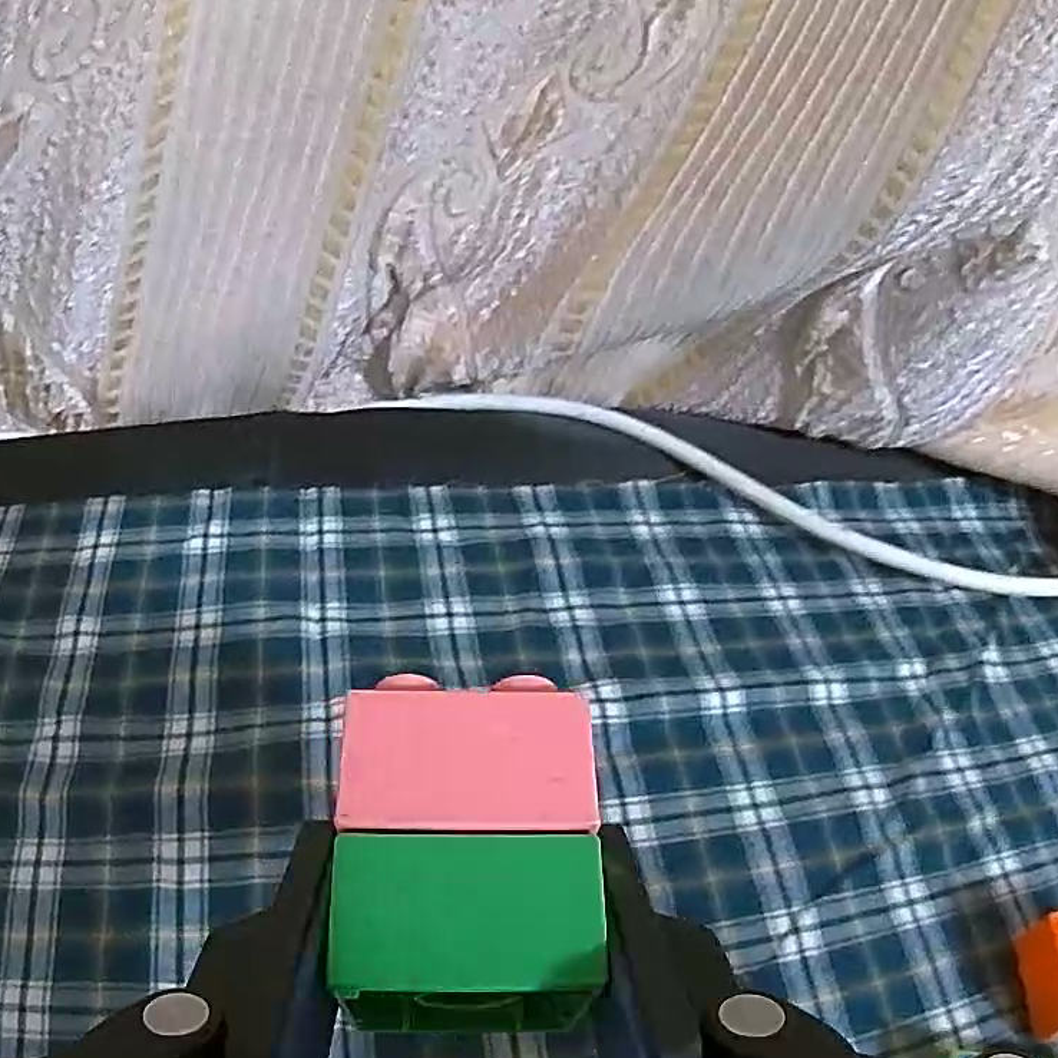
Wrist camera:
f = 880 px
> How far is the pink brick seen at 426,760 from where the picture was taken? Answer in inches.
It's 4.2in away.
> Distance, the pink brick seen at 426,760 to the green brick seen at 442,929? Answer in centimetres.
That's roughly 2.1cm.
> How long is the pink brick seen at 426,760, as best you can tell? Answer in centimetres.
I make the pink brick seen at 426,760 about 3.1cm.
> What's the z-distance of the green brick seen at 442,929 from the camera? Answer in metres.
Depth: 0.095m.
